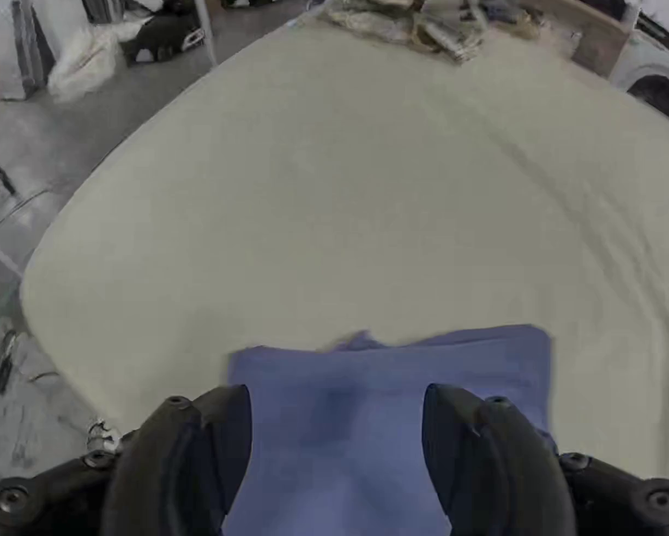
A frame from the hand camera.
How far from the camera would you say the spot at (x=242, y=121) is? A rough figure will do.

36 cm

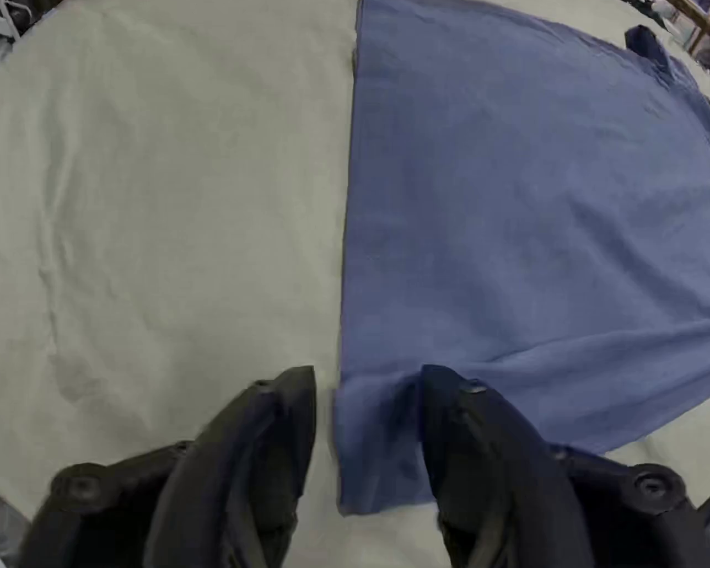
How far from the camera would you say the spot at (x=242, y=164) is? A rough figure will do.

17 cm

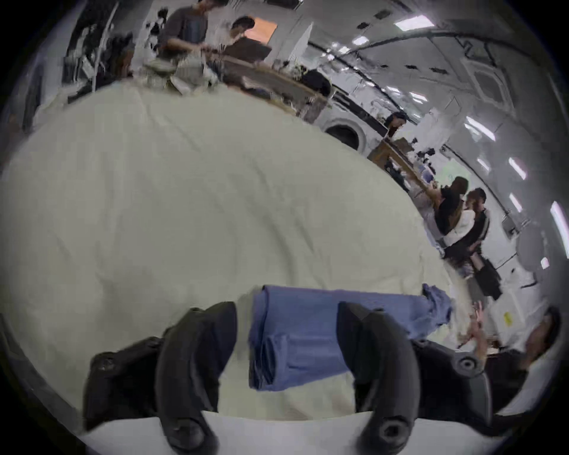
How far from the camera would you say the spot at (x=411, y=261) is? A rough figure will do.

42 cm

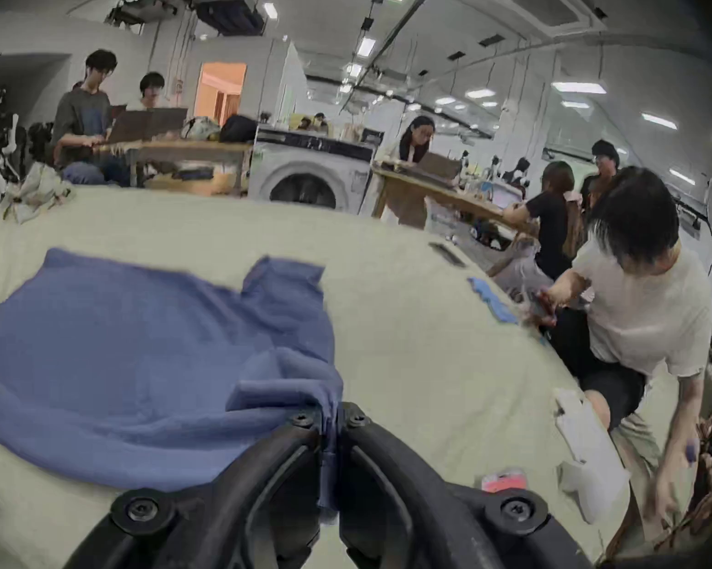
How far from the camera would you say the spot at (x=455, y=351) is? A rough figure will do.

42 cm

